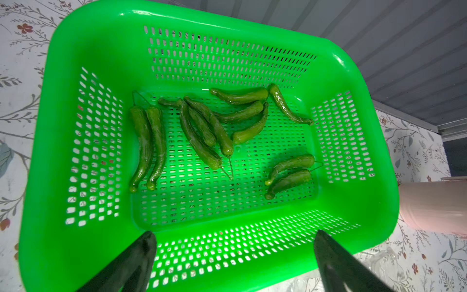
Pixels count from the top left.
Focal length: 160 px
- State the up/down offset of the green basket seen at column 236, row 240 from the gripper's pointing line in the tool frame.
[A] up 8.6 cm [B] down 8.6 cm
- [B]
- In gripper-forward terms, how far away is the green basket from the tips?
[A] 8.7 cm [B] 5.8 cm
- [B]
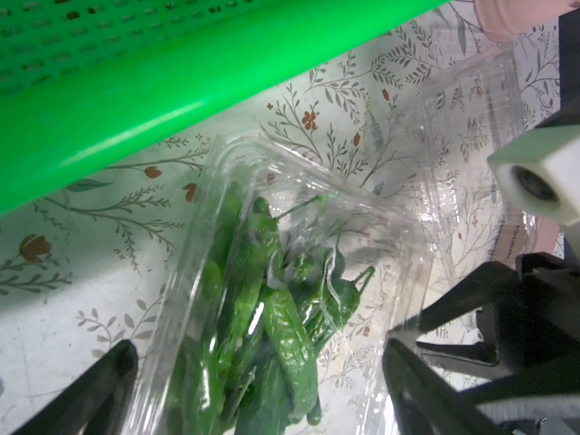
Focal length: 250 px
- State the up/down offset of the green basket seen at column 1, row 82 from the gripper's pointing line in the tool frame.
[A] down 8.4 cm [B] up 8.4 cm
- [B]
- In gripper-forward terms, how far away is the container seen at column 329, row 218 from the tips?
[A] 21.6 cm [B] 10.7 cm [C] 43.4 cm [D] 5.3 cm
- [B]
